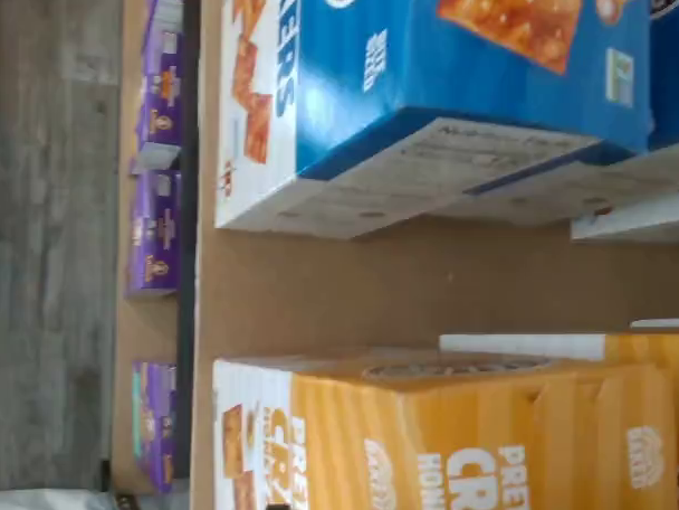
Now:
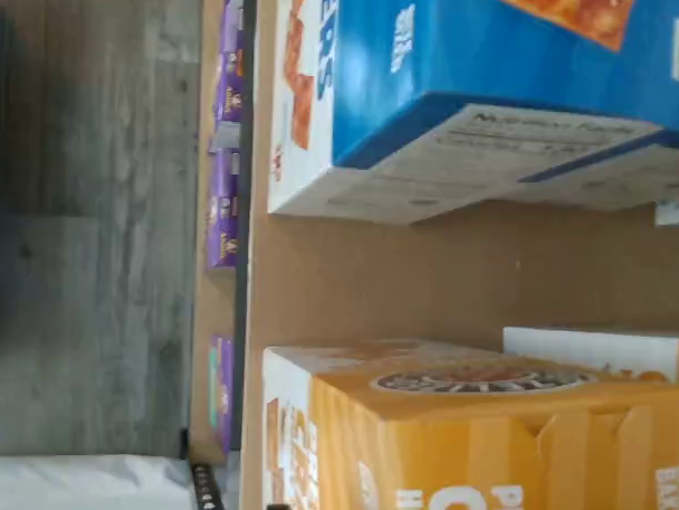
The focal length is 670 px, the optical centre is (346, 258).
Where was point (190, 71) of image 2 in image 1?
[109, 92]
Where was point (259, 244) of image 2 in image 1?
[207, 258]
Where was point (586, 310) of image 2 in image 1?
[513, 317]
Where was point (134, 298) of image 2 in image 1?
[50, 324]
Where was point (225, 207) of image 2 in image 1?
[151, 228]
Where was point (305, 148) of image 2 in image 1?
[262, 162]
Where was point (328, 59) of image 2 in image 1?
[289, 79]
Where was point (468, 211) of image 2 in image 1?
[405, 226]
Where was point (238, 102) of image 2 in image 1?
[164, 124]
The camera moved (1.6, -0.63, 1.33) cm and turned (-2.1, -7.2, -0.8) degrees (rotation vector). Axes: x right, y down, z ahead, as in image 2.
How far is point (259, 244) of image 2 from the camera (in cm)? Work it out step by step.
Match in image 1: (207, 258)
Lens distortion: small
With the camera's turn undone = (207, 258) rotated by (2.1, 7.2, 0.8) degrees = (293, 232)
Shift in x = 293 - 259 = 34 px
Pixels from centre = 293 - 346 = -53 px
Depth = (focal length * move right - pixels from centre * move ahead) / shift = (670 * 1.6 - (-53) * 1.33) / 34 = (1072 - (-70.49)) / 34 = 1142.49 / 34 = 33.6 cm
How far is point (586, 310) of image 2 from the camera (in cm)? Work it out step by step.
Match in image 1: (513, 317)
Lens distortion: small
With the camera's turn undone = (513, 317) rotated by (2.1, 7.2, 0.8) degrees = (605, 297)
Shift in x = 605 - 586 = 19 px
Pixels from centre = 605 - 346 = 259 px
Depth = (focal length * move right - pixels from centre * move ahead) / shift = (670 * 1.6 - 259 * 1.33) / 19 = (1072 - 344.47) / 19 = 727.53 / 19 = 38.3 cm
